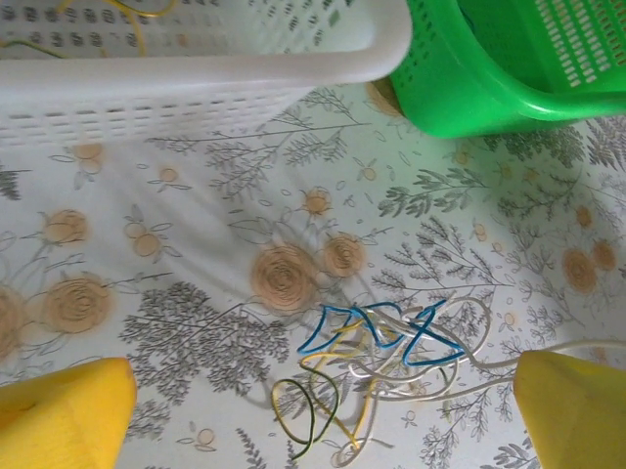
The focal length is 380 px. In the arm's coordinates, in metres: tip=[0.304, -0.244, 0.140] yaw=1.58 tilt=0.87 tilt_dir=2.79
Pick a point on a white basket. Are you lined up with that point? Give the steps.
White basket: pixel (229, 63)
Spot straight below the gripper: (234, 372)
Gap right in the picture ≈ -0.027 m
Gap up in the picture ≈ 0.098 m
Picture right, in the arm's axes = (cos(yaw), sin(yaw)) = (cos(1.58), sin(1.58)) = (-0.009, 1.000)
Picture up, in the arm's axes = (-sin(yaw), cos(yaw)) = (-1.000, -0.009)
Move = gap right × picture right + gap up × picture up = -0.027 × (-0.009, 1.000) + 0.098 × (-1.000, -0.009) = (-0.098, -0.028) m
New position = tip + move = (0.304, -0.244) + (-0.098, -0.028) = (0.206, -0.272) m
Distance to move = √((-0.098)² + (-0.028)²) = 0.102 m
Lined up (within 0.02 m)? 0.102 ≥ 0.02, so no
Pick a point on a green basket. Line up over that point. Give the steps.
Green basket: pixel (492, 65)
Spot straight below the gripper: (234, 372)
Gap right in the picture ≈ 0.104 m
Gap up in the picture ≈ 0.147 m
Picture right, in the arm's axes = (cos(yaw), sin(yaw)) = (cos(1.58), sin(1.58)) = (-0.009, 1.000)
Picture up, in the arm's axes = (-sin(yaw), cos(yaw)) = (-1.000, -0.009)
Move = gap right × picture right + gap up × picture up = 0.104 × (-0.009, 1.000) + 0.147 × (-1.000, -0.009) = (-0.148, 0.103) m
New position = tip + move = (0.304, -0.244) + (-0.148, 0.103) = (0.156, -0.141) m
Distance to move = √((-0.148)² + 0.103²) = 0.180 m
Lined up before the move (within 0.02 m)? 0.180 ≥ 0.02, so no
